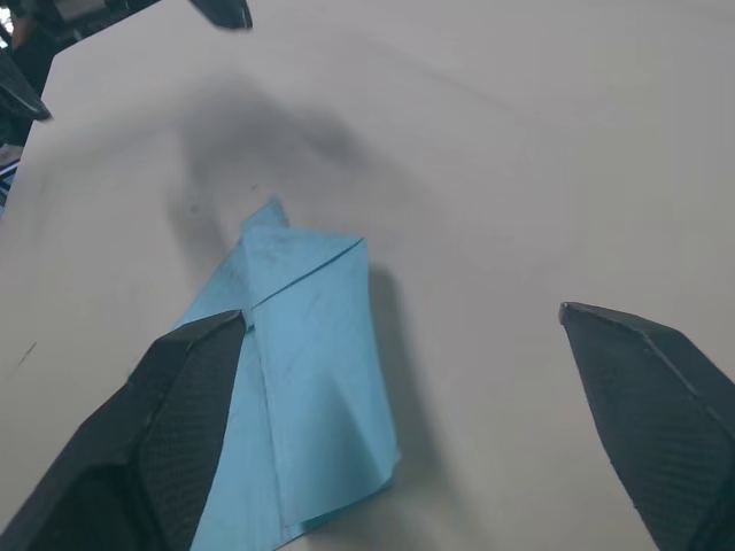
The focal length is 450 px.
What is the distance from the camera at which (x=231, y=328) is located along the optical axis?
0.092m

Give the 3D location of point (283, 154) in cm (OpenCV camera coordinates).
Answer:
(-4.4, -6.1, 23.1)

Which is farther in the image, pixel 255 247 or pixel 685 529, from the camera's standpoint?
pixel 255 247

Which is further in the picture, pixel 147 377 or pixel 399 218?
pixel 399 218

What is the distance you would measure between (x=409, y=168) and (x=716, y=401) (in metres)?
0.153

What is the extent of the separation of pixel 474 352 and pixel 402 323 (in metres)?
0.026

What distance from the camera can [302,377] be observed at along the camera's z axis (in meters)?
0.140

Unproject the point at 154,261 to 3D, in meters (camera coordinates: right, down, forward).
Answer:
(-0.099, -0.005, 0.208)

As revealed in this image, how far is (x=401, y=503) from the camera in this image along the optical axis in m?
0.115

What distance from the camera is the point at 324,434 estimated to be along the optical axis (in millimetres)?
128

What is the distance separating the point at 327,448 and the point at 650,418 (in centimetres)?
8.4

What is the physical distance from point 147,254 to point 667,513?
8.43 inches

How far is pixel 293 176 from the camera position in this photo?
0.715 feet

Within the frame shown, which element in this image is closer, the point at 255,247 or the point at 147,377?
the point at 147,377

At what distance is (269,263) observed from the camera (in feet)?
0.577

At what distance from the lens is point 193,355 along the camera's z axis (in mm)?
72

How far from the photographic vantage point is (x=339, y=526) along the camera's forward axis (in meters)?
0.116

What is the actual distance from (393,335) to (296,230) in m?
0.067

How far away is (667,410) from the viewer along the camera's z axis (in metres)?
0.065

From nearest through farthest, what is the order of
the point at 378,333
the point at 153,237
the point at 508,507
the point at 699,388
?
the point at 699,388
the point at 508,507
the point at 378,333
the point at 153,237

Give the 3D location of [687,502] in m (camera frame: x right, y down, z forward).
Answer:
(0.044, 0.032, 0.061)

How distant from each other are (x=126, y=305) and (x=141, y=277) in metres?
0.015

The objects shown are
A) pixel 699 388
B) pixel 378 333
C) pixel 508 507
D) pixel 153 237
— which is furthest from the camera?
pixel 153 237
